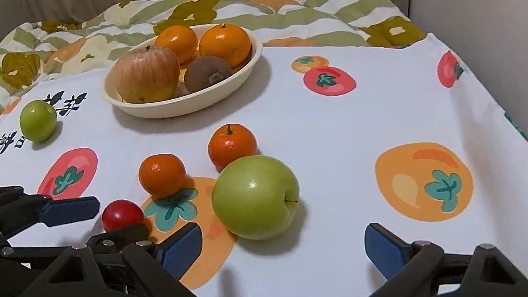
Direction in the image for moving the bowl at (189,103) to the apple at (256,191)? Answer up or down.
down
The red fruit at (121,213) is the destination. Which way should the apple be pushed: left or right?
left
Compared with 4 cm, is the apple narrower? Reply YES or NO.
NO
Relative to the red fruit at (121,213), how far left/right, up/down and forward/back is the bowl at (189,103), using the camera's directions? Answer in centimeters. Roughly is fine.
3 cm right, 9 cm up, 8 cm forward
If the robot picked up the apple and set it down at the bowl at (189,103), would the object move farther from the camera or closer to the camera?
farther
